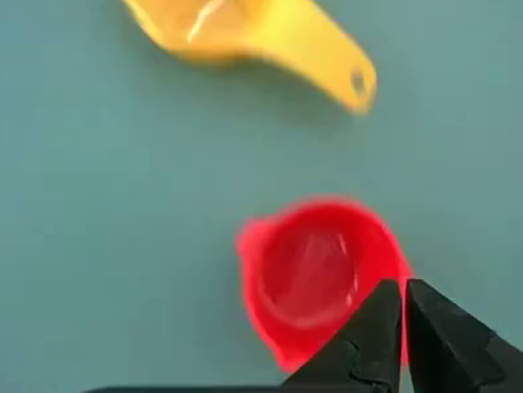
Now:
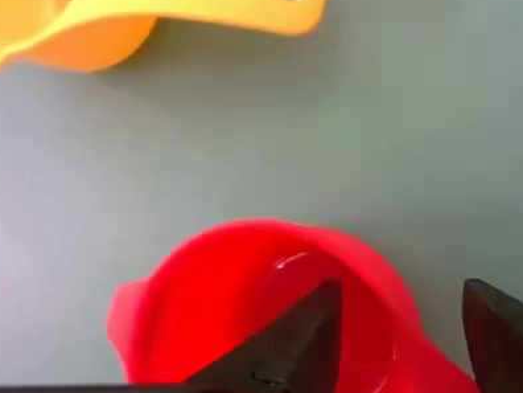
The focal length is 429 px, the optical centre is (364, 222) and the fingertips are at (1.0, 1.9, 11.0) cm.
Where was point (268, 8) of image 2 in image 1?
[350, 93]
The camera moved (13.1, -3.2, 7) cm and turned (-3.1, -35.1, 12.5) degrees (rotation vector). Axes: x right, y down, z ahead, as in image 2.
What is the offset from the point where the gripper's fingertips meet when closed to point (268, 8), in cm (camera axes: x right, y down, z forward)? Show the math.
Same point in image 1: (350, 93)
Lens distortion: small
Without the rotation = (350, 93) rotated by (3.1, 35.1, -12.5) degrees = (605, 17)
Parallax in x = 605 - 268 = 337 px
Pixels from centre = 605 - 364 = 241 px
Depth = (focal length × move right - pixels from centre × move ahead) / parallax = (429 × 13.1 - 241 × 7) / 337 = (5619.9 - 1687) / 337 = 3932.9 / 337 = 11.7 cm
Right of the camera = (x - centre x) × depth / focal length = (268 - 364) × 11.7 / 429 = -2.6 cm
Down from the camera = (y - centre y) × depth / focal length = (8 - 222) × 11.7 / 429 = -5.8 cm
From the fingertips = (right, down, depth) - fingertips = (-2.6, -5.8, 11.7) - (1.0, 1.9, 11.0) = (-3.6, -7.7, 0.7) cm
Is that point where the fingertips would close? no
